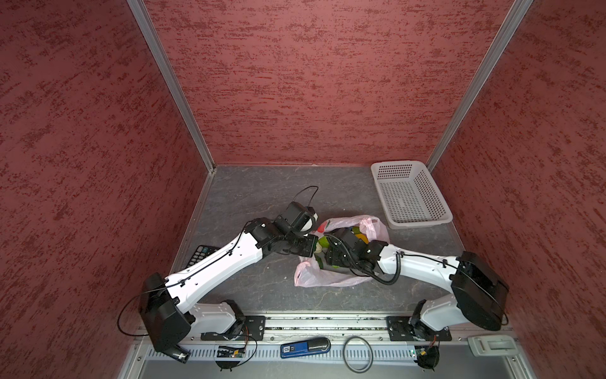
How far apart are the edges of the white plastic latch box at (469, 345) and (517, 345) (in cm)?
13.1
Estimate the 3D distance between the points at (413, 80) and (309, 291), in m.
0.913
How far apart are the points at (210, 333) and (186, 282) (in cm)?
44.3
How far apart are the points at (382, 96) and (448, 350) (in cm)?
94.0
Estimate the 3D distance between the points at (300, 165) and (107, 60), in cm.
84.1
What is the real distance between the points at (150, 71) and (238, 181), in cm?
55.9
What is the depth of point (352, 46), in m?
0.814
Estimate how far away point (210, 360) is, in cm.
70.6
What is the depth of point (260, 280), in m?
0.856
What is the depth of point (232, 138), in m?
1.130
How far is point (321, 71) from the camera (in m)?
0.876
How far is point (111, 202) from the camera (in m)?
0.646
